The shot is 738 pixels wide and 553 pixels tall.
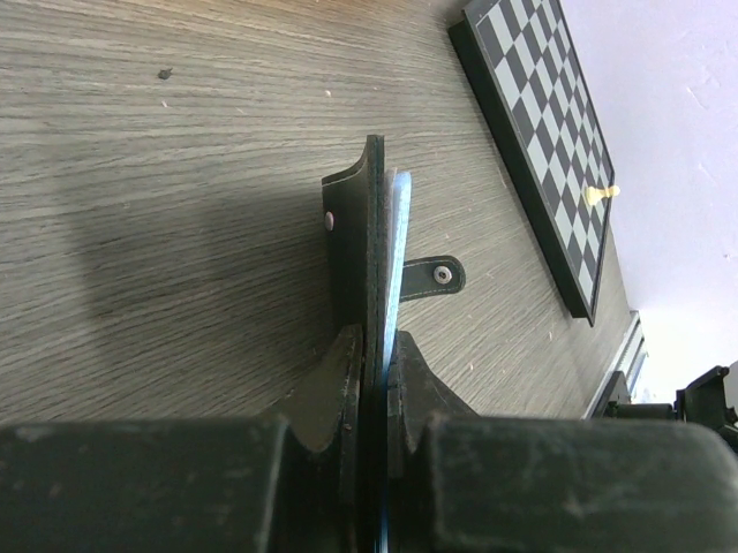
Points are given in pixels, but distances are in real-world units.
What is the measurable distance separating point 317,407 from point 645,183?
75.8 cm

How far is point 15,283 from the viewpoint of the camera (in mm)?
135

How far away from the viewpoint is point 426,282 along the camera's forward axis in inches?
9.57

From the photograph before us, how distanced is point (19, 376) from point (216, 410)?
0.202ft

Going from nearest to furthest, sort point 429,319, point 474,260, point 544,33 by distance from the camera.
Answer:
point 429,319, point 474,260, point 544,33

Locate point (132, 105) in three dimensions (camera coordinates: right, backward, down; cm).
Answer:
(-8.0, -16.9, -5.8)

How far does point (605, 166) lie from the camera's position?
65.0 centimetres

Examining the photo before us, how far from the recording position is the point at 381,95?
291 mm

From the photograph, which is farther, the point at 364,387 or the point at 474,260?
the point at 474,260

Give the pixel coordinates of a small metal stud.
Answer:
(329, 220)

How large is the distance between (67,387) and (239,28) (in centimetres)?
15.7

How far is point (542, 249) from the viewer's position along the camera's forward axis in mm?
460

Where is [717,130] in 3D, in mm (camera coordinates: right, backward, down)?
(462, -641, -193)

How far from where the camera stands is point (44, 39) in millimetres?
151

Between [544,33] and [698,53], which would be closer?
[544,33]

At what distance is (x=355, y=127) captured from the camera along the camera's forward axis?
267 mm

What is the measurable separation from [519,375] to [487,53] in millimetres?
249

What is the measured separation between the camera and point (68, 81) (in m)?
0.154
